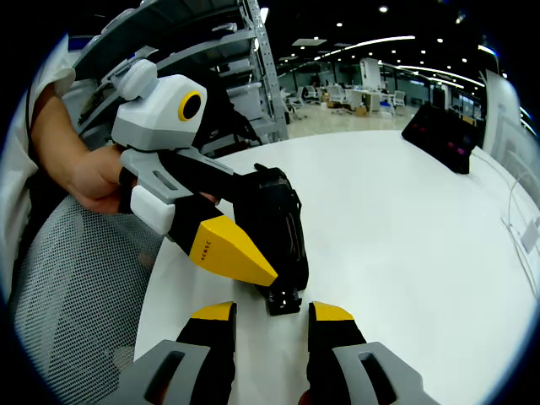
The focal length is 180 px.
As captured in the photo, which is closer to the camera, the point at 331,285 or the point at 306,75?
the point at 331,285

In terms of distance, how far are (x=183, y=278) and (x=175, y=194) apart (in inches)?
4.69

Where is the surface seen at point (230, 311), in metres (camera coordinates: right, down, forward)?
(-0.023, 0.054, 0.089)

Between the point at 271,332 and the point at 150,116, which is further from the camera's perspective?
the point at 271,332

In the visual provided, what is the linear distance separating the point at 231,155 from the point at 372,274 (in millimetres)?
426

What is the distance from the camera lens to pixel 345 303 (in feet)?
0.40

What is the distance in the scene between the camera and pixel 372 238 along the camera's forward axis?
16.3cm

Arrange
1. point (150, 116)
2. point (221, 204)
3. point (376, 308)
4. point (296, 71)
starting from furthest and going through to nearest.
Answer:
1. point (296, 71)
2. point (221, 204)
3. point (376, 308)
4. point (150, 116)

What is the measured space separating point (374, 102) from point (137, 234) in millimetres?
4631

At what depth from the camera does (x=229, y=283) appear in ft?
0.52

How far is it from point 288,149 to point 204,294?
33.9 cm

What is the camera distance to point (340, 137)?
0.41 metres

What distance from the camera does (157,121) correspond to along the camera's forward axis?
0.10 m

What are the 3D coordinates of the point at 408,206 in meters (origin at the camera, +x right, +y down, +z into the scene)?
(0.178, -0.012, 0.183)

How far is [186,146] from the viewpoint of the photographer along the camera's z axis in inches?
6.13

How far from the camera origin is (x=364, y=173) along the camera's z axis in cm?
25.7

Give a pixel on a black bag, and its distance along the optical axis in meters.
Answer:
[278, 211], 0.117 meters

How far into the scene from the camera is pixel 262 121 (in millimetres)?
962
